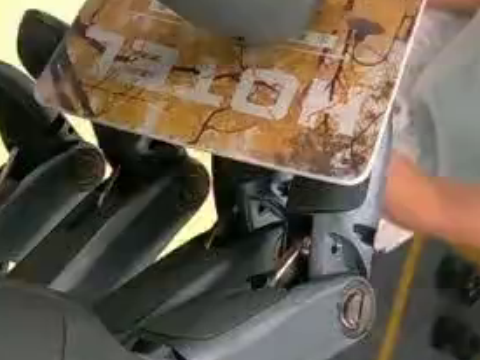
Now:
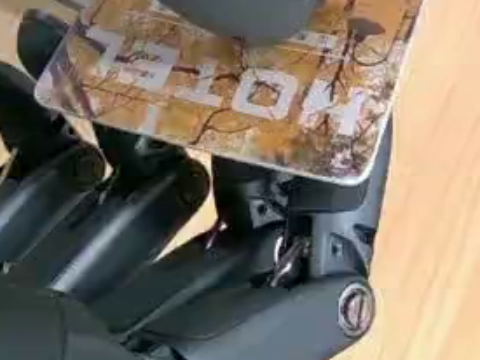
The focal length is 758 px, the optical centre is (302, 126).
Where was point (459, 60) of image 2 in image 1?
out of view
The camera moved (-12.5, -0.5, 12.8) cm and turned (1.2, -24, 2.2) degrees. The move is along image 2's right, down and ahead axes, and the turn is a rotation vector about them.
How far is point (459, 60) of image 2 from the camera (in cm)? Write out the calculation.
Same point in image 1: out of view, so can't triangulate
Depth by eye ≈ 32.4 cm
